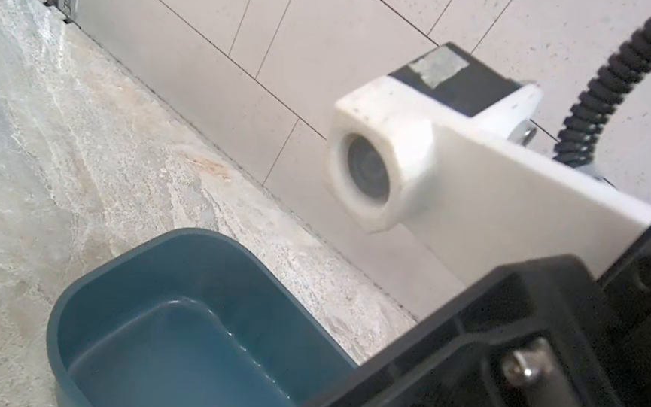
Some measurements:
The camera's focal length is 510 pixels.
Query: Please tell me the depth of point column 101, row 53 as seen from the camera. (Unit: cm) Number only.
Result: 53.9
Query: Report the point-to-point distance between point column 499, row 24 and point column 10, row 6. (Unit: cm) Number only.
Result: 46.1
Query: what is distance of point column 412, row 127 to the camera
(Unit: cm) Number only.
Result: 14.9
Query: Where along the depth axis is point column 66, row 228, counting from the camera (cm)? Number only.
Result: 37.0
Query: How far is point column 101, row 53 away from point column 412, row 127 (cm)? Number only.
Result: 48.6
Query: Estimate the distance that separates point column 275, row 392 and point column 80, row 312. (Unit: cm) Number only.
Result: 15.9
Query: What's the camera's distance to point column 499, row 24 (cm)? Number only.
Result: 47.5
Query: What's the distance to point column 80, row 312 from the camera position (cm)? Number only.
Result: 27.9
